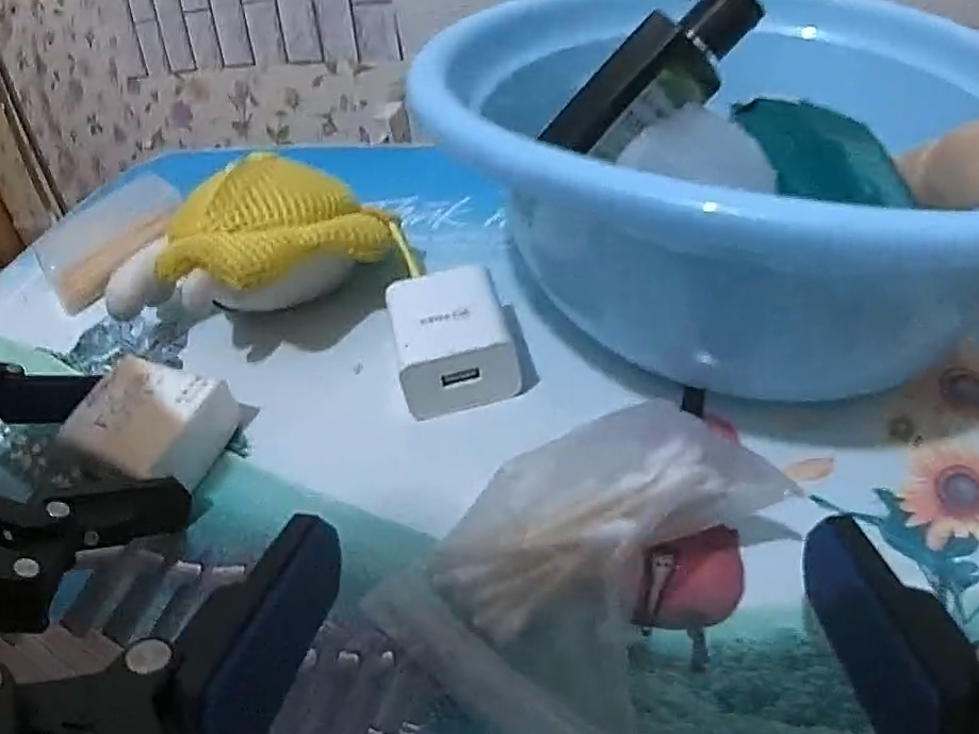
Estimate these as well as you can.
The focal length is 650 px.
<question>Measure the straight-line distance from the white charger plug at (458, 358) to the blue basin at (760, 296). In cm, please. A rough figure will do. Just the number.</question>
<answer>9</answer>
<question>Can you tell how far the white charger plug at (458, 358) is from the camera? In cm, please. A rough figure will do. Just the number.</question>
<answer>20</answer>
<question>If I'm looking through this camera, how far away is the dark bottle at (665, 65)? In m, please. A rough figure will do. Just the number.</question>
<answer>0.22</answer>
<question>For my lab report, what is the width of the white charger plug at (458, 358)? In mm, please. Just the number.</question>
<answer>36</answer>
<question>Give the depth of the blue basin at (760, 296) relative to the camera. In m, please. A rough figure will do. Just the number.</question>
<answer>0.15</answer>
